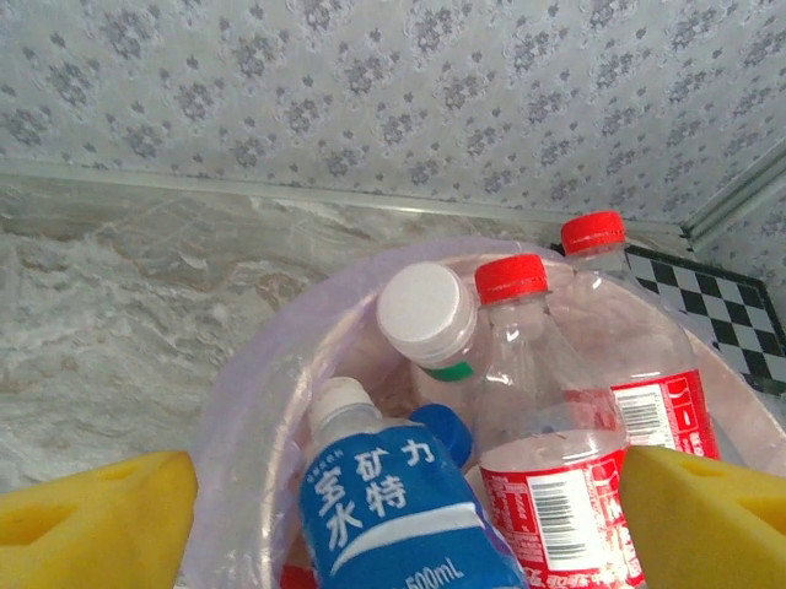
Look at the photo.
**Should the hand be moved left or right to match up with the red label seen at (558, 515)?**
right

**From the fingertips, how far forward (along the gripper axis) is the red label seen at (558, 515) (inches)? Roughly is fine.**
roughly 2 in

